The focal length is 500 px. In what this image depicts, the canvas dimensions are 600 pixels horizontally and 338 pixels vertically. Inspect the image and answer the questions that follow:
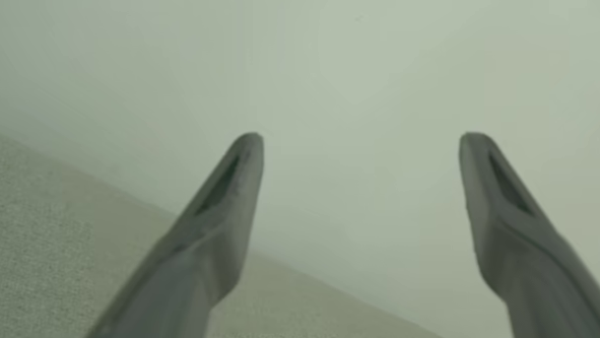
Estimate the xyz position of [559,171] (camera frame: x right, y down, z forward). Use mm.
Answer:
(381, 5, 700)

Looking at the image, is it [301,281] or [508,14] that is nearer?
[301,281]

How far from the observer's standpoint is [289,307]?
0.436m

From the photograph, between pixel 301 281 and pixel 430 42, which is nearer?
pixel 301 281

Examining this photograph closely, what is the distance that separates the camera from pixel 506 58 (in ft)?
2.047

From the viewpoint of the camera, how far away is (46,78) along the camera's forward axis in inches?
19.20

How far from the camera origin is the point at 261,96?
562 millimetres

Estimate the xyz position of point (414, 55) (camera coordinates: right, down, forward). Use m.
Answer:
(0.140, -0.139, 0.588)

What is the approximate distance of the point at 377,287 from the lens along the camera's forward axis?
31.02 inches

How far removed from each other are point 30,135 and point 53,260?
26.7cm

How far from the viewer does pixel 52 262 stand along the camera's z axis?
0.295 m

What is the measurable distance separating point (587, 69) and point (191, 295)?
0.707 m

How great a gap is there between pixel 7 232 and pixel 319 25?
1.176 feet

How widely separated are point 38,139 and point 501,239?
0.529 metres

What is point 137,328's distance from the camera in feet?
0.234

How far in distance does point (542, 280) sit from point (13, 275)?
0.270 m

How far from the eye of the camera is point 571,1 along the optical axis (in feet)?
1.914

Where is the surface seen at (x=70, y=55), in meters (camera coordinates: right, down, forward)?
(-0.218, -0.109, 0.482)

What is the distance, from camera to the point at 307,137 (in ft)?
1.991

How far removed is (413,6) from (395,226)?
12.83 inches

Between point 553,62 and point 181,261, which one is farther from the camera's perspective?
point 553,62

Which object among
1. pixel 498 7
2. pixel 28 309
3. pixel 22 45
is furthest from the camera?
pixel 498 7

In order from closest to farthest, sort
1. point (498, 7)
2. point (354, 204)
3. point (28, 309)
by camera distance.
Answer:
point (28, 309) < point (498, 7) < point (354, 204)
